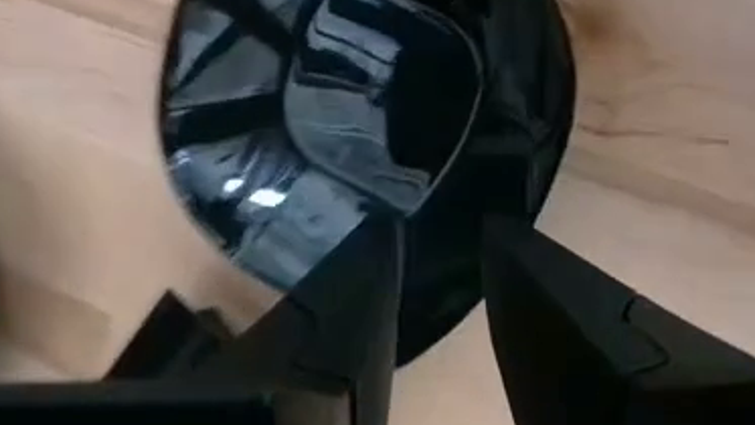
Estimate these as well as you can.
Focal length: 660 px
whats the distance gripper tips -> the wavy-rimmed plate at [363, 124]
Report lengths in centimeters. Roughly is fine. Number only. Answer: 3
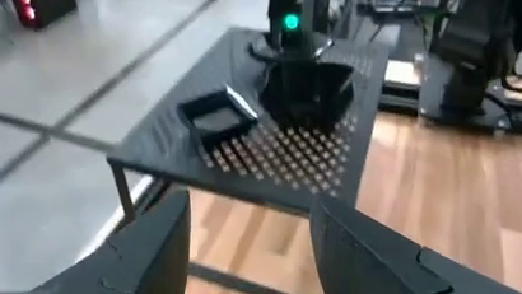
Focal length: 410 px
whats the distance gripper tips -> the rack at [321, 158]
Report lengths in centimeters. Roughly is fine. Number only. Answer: 28
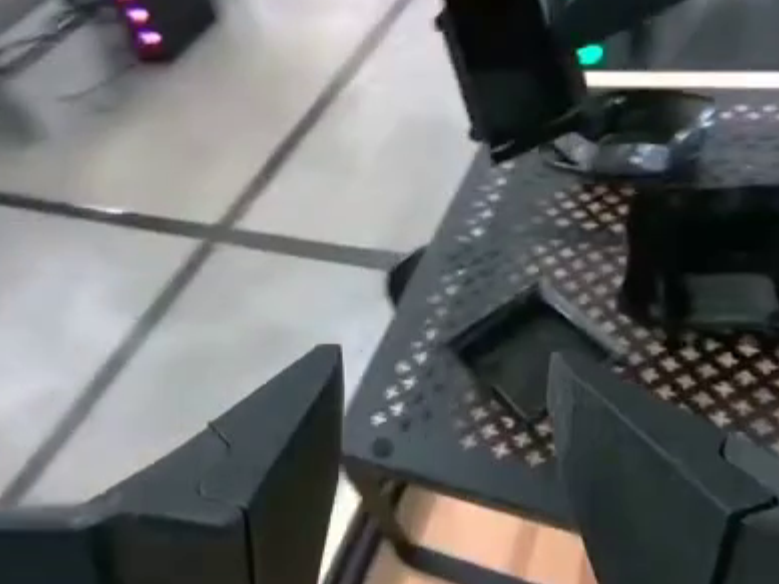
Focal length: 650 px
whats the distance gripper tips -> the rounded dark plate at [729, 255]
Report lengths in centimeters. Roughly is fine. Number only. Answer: 26
